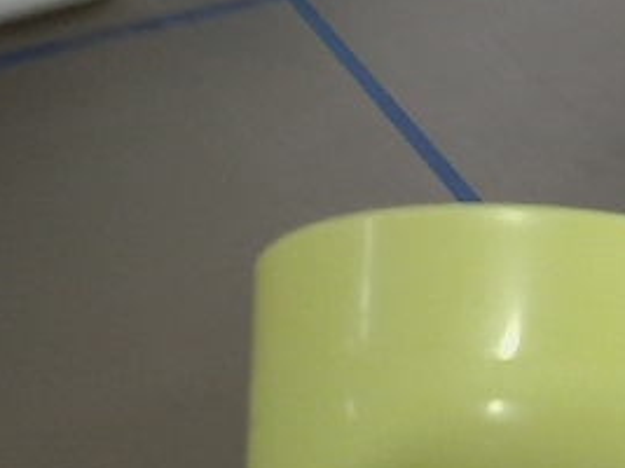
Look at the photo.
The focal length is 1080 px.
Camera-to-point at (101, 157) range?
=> Roughly 53.9 cm.
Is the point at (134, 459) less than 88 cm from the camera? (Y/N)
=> Y.
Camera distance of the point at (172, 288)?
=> Roughly 47.2 cm.
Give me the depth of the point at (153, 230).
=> Roughly 50.0 cm.
